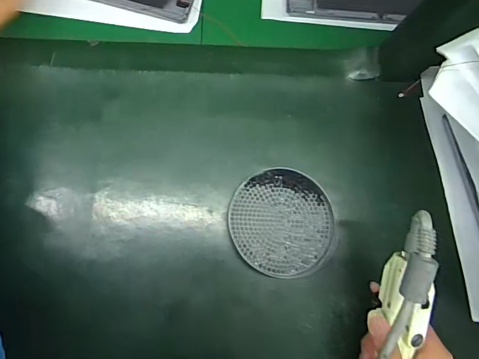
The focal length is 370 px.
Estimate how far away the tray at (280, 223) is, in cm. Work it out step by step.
Endpoints: (280, 167), (280, 278)
Physical size ~ 12.2 cm
Size in pixels = 278 - 167 = 111 px
Distance = focal length * physical size / size in pixels = 370 * 12.2 / 111 = 40.7 cm
